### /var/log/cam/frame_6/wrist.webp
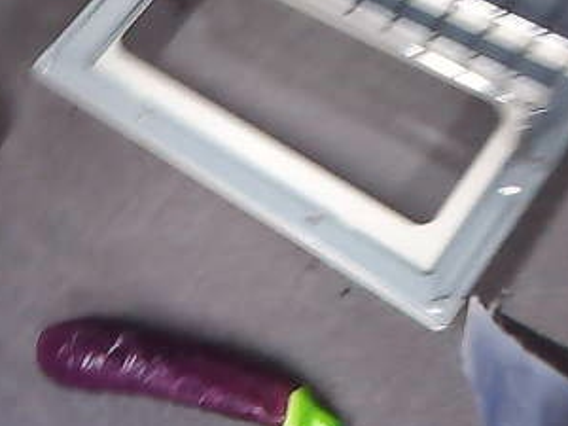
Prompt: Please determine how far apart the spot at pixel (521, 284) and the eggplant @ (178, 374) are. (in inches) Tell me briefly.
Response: Estimated: 7.7 in.

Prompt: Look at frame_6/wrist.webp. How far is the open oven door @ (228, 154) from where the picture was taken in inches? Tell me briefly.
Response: Roughly 19.2 in from the viewpoint.

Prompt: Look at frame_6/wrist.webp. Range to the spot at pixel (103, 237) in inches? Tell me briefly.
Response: Roughly 20.5 in from the viewpoint.

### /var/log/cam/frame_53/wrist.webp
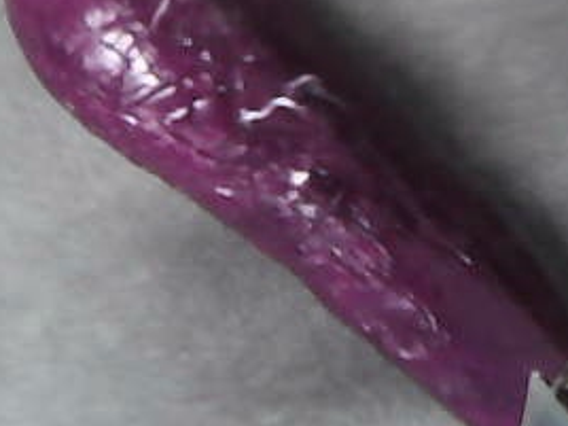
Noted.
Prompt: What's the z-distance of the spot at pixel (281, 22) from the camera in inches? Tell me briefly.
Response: Maybe 6.6 in.

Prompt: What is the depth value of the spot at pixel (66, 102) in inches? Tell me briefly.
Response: 6.7 in from the camera.

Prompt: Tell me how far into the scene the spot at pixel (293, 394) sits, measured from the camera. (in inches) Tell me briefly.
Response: Roughly 8.4 in from the viewpoint.

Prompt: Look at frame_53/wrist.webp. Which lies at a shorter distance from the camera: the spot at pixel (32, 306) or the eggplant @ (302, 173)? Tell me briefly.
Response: That's the eggplant @ (302, 173).

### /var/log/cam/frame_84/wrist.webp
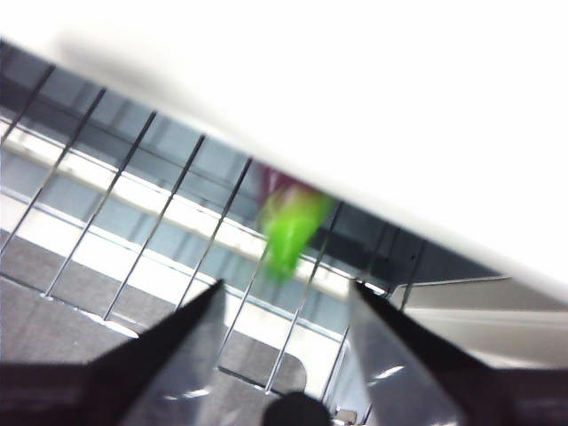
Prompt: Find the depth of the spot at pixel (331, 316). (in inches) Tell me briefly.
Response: Depth: 9.4 in.

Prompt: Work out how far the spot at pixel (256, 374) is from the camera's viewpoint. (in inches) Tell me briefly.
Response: 9.4 in from the camera.

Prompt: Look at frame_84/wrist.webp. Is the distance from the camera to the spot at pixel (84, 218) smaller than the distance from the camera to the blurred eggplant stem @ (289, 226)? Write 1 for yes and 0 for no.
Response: 0

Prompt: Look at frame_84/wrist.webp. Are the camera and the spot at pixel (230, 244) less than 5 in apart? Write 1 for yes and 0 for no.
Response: 0

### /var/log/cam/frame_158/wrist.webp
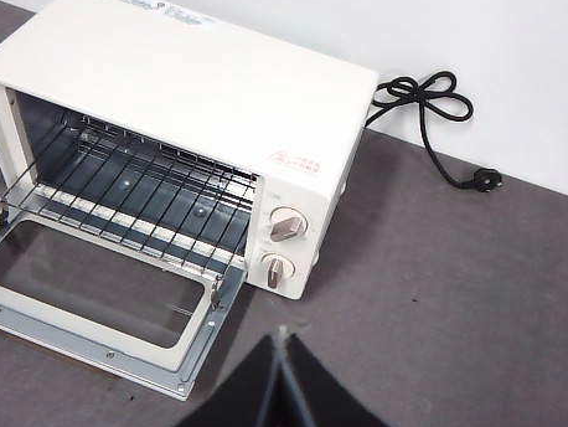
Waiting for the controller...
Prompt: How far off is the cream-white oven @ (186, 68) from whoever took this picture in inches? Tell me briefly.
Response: 22.9 in or so.

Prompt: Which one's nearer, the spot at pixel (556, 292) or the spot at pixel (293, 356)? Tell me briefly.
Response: Looks like the spot at pixel (293, 356).

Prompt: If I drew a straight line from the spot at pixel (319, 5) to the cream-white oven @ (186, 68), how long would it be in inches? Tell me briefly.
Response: My estimate is 11.3 in.

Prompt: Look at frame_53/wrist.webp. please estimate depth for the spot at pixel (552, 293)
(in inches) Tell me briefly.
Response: 7.5 in, roughly.

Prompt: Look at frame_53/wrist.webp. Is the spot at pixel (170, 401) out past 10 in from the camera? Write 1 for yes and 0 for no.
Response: 0

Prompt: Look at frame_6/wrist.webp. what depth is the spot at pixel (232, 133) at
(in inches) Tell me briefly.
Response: 19.5 in, roughly.

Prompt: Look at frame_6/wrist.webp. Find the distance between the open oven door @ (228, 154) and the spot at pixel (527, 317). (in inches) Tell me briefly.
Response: I get 7.3 in.

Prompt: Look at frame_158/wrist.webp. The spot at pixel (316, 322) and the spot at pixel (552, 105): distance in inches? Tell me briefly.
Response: Close to 17.5 in.

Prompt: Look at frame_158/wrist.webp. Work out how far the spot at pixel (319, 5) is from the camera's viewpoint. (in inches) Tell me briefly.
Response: 30.8 in, roughly.

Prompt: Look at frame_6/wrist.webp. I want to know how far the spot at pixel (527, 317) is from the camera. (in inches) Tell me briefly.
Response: 19.1 in or so.

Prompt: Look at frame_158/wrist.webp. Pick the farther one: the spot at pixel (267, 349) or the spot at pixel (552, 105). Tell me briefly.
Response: The spot at pixel (552, 105), it's more distant.

